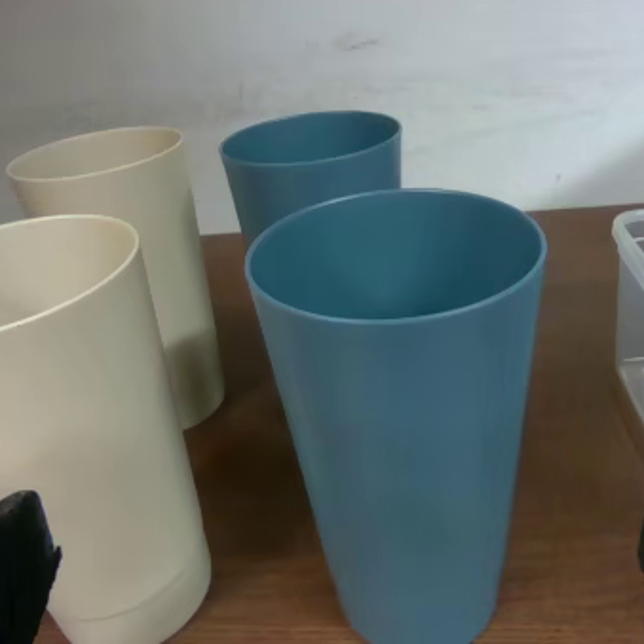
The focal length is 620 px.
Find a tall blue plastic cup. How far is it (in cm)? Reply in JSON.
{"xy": [396, 272], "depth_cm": 24.1}
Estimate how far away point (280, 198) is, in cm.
29.3
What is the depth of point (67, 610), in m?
0.236
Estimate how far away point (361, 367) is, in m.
0.164
